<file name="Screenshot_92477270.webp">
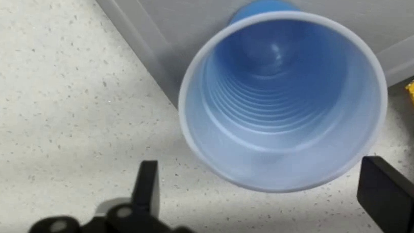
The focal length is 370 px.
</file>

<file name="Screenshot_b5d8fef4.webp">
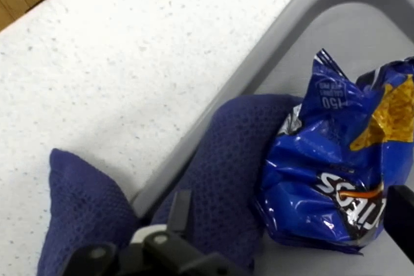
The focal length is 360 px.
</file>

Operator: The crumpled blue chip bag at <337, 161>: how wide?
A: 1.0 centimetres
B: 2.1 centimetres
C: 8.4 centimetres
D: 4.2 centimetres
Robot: C
